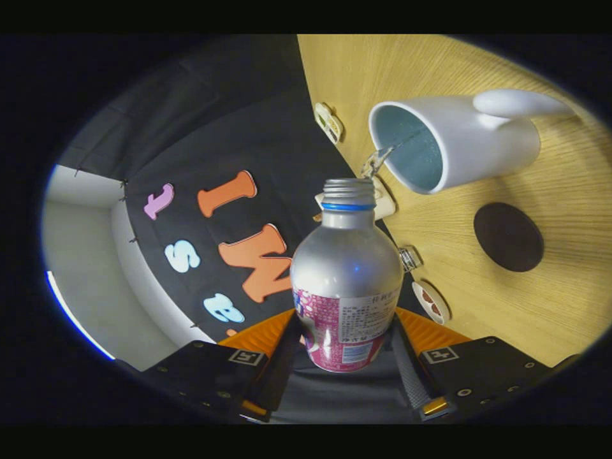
(1) Checking: how far is point (469, 278) from my camera right now?
A. 23.0 centimetres
B. 11.1 centimetres
Solution: A. 23.0 centimetres
(2) what depth is point (311, 241) at
A. 10.7 centimetres
B. 17.3 centimetres
Solution: A. 10.7 centimetres
(3) Estimate the distance from the camera to point (291, 98).
A. 125.2 centimetres
B. 38.5 centimetres
C. 225.7 centimetres
D. 69.5 centimetres
Solution: D. 69.5 centimetres
(4) What depth does the camera see point (248, 224) at?
A. 181.9 centimetres
B. 83.1 centimetres
C. 398.4 centimetres
D. 37.9 centimetres
Solution: B. 83.1 centimetres
(5) Point (487, 324) is how far from the camera?
A. 20.3 centimetres
B. 40.8 centimetres
Solution: A. 20.3 centimetres
(6) What distance is point (317, 259) from the camera at?
A. 14.6 centimetres
B. 6.6 centimetres
C. 21.6 centimetres
D. 9.8 centimetres
Solution: D. 9.8 centimetres
(7) I'd like to know the distance between point (487, 324) and point (248, 224).
A. 34.4 centimetres
B. 53.7 centimetres
C. 83.8 centimetres
D. 130.7 centimetres
Solution: C. 83.8 centimetres
